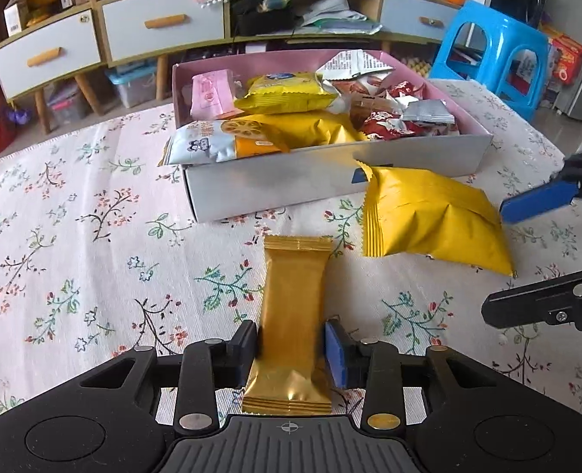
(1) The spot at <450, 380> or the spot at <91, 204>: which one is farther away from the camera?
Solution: the spot at <91, 204>
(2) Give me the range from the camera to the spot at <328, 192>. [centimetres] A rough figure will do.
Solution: 22 cm
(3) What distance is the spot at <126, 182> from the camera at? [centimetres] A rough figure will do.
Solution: 24 cm
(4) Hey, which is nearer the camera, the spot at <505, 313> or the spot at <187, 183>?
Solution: the spot at <505, 313>
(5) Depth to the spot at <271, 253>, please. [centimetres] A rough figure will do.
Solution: 18 cm
